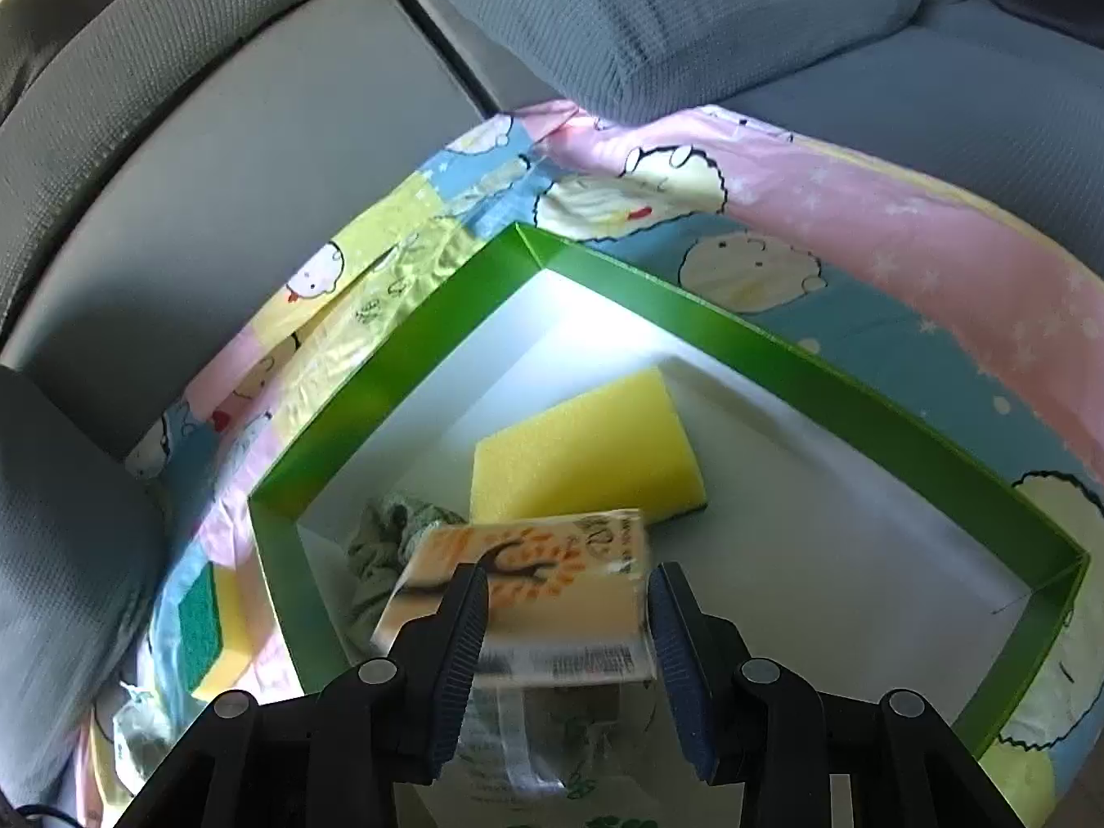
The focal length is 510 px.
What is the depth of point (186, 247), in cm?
39.7
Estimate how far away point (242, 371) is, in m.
0.466
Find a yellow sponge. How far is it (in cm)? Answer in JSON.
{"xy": [585, 453], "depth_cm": 19.8}
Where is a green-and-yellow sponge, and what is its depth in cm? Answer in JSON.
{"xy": [209, 629], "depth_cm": 26.1}
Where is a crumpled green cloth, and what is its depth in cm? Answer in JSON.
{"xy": [389, 535], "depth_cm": 23.1}
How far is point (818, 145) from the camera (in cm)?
30.1
